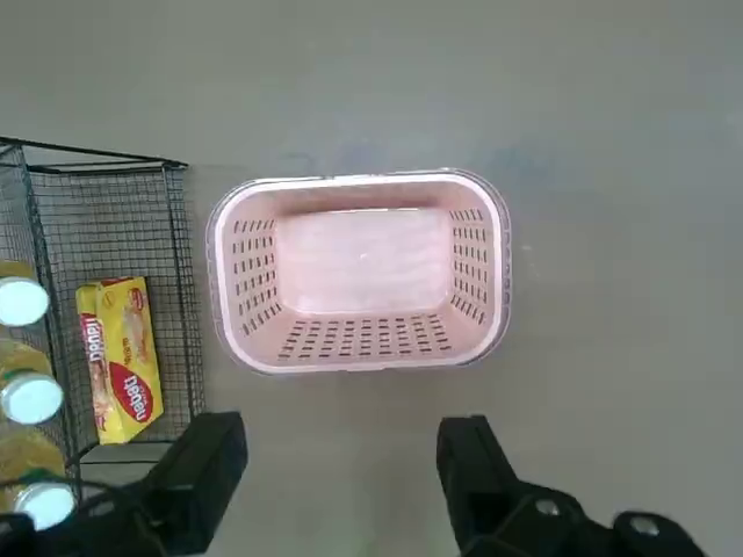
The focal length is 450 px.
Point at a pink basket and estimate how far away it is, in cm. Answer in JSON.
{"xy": [359, 340], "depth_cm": 53.6}
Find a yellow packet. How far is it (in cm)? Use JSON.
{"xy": [122, 371], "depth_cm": 56.3}
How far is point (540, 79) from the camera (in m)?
0.579
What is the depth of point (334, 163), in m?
0.596
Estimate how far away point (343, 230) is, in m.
0.604
